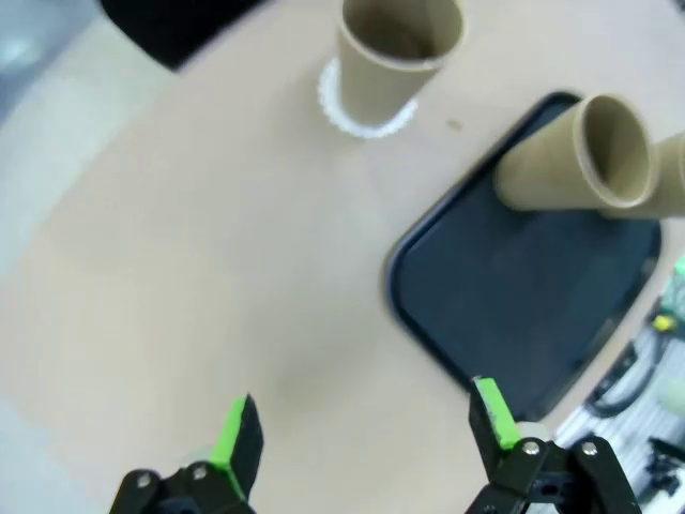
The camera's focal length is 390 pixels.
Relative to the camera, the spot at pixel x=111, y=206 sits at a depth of 35.3 cm.
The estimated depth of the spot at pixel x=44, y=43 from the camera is 114.2 cm.
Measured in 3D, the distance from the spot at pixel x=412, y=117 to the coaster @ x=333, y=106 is 8.0 cm.
